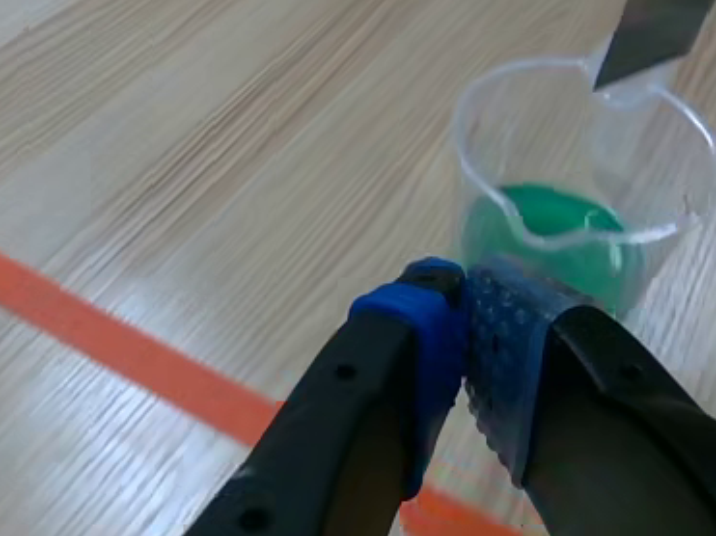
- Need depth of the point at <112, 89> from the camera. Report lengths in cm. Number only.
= 40.2
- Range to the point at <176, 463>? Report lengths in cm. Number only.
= 27.3
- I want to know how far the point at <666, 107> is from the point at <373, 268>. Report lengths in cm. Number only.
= 13.5
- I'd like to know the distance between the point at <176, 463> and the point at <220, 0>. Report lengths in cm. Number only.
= 29.4
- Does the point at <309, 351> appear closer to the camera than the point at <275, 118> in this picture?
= Yep.
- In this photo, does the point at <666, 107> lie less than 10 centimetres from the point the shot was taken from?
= Nope.
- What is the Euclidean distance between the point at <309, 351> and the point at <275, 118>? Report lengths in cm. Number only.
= 14.2
